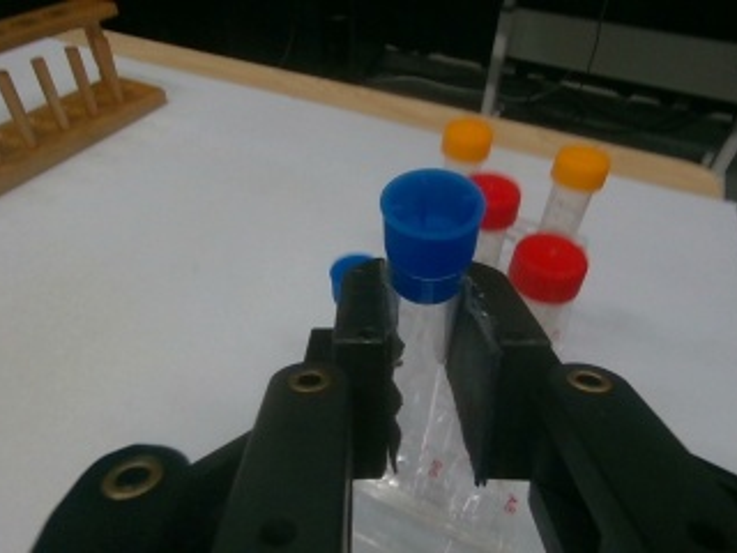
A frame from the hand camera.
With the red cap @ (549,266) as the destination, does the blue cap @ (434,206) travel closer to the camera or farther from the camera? farther
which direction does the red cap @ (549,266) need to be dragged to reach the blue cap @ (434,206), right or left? left
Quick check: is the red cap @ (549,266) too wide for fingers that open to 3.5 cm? no
